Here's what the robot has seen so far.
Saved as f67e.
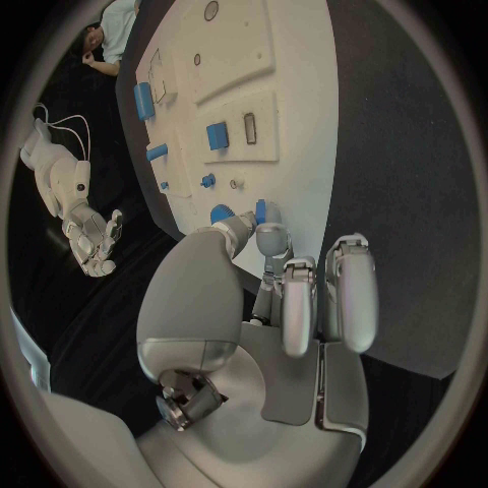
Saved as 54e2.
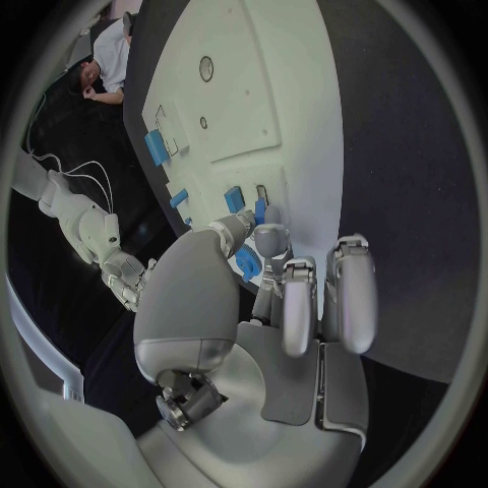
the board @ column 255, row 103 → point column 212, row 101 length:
5.4 cm
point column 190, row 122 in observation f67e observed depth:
16.0 cm
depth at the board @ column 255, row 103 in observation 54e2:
8.9 cm
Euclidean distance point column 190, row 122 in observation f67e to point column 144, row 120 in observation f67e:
21.0 cm
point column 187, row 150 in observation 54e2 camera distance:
19.4 cm
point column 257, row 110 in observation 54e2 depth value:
9.2 cm
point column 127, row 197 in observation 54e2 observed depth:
79.1 cm
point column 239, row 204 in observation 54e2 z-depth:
16.2 cm
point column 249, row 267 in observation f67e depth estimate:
24.5 cm
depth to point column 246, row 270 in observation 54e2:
24.5 cm
